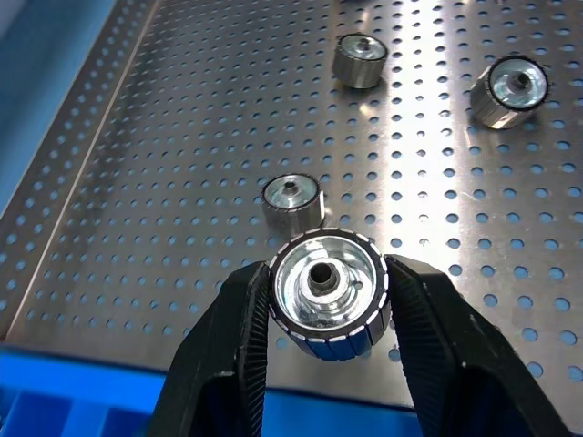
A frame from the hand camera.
**Can you tell me whether the spot at pixel (246, 357) or the spot at pixel (560, 270) is closer to the camera? Tell me briefly.**
Should be the spot at pixel (246, 357).

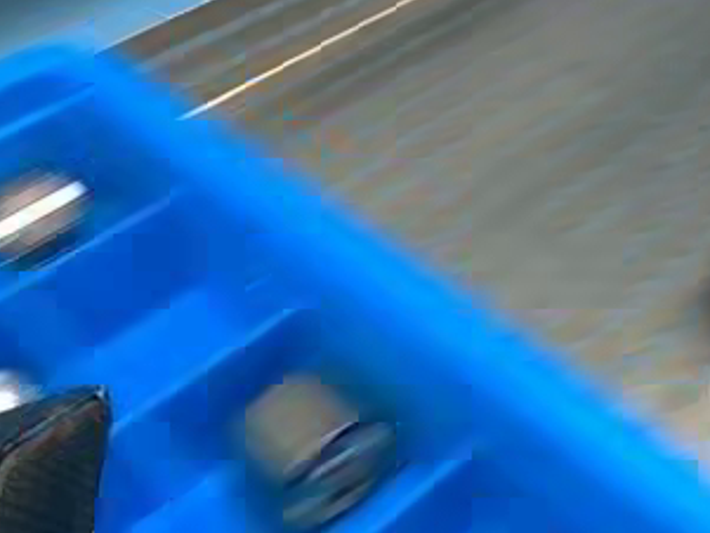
**Can you tell me whether the spot at pixel (5, 255) or the spot at pixel (444, 204) is closer to the camera? Tell me briefly.**
Should be the spot at pixel (5, 255).

